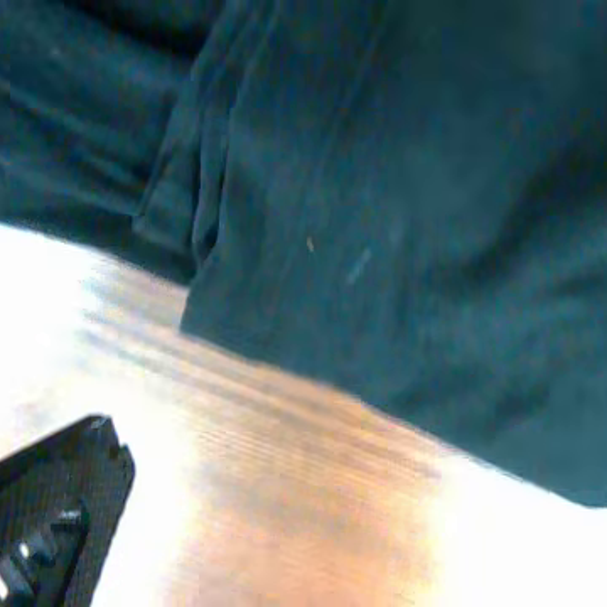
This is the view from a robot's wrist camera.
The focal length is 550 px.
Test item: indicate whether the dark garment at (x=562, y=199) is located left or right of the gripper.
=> right
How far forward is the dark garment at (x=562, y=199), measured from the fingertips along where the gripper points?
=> 5.3 cm
